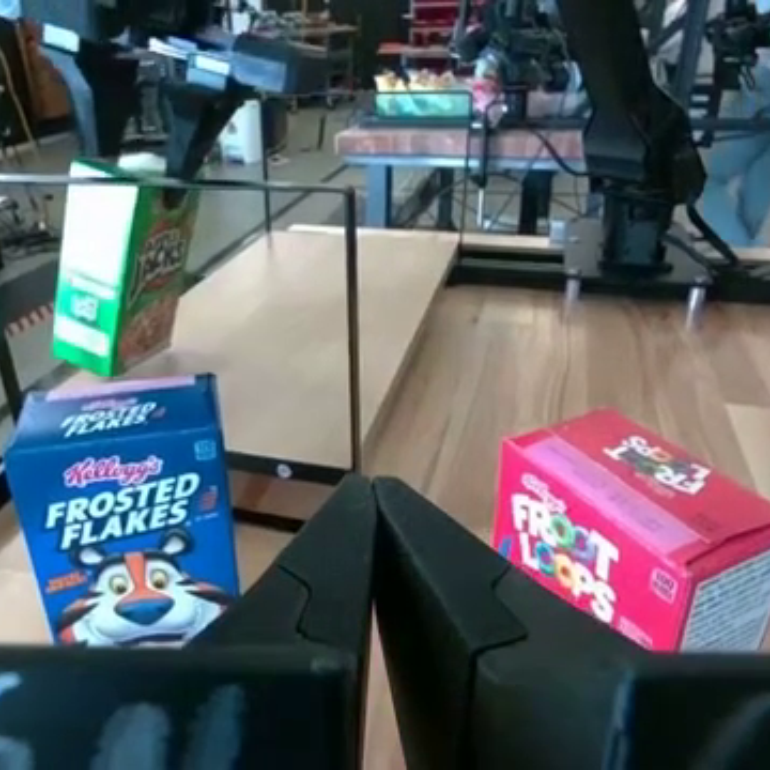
1. How far must the end effector travel sideways and vertically to aim directly at the red box at pixel (636, 531)?
Translate 7.4 centimetres to the right and 4.1 centimetres down.
2. My fingers vs the blue cereal box at pixel (118, 478): how far apart, left to right?
Close to 7.7 centimetres to the left.
3. Which way to the green cereal box at pixel (127, 236) from the tool tip, left or right?
Left, no doubt.
